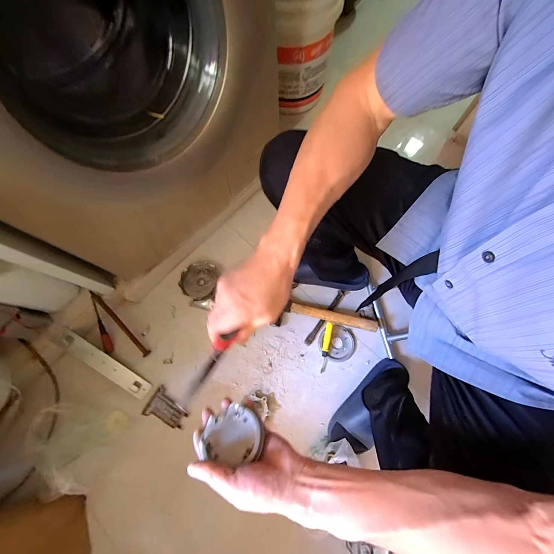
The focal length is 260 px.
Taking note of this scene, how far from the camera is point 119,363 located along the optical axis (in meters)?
0.741

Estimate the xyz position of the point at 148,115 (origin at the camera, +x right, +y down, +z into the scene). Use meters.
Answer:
(-0.249, -0.312, 0.508)

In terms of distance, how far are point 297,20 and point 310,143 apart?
0.627 m

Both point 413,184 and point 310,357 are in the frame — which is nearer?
point 413,184

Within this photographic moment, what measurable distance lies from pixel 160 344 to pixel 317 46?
3.409 ft

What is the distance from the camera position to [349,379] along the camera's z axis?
742mm

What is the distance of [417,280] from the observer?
0.420 m

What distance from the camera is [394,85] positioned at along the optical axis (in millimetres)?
270

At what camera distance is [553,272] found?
18.1cm

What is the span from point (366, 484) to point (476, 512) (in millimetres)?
100

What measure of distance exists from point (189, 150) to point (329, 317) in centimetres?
54.9

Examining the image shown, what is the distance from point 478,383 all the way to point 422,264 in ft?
0.613

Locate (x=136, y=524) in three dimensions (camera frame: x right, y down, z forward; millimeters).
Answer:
(-386, 676, 718)

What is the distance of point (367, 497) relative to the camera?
0.282 metres

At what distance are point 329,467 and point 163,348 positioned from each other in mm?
623

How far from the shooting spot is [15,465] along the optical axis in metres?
0.743

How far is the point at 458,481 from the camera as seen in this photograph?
0.280m

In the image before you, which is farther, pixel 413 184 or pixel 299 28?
pixel 299 28

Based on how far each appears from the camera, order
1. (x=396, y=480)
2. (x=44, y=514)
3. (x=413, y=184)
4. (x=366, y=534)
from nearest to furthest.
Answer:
(x=366, y=534) < (x=396, y=480) < (x=413, y=184) < (x=44, y=514)

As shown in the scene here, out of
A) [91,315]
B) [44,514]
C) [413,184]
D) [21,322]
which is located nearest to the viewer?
[413,184]

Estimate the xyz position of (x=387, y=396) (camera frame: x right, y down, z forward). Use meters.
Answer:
(0.255, 0.276, 0.607)

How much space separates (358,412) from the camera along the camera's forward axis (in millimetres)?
657

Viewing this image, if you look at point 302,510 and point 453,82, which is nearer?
point 453,82
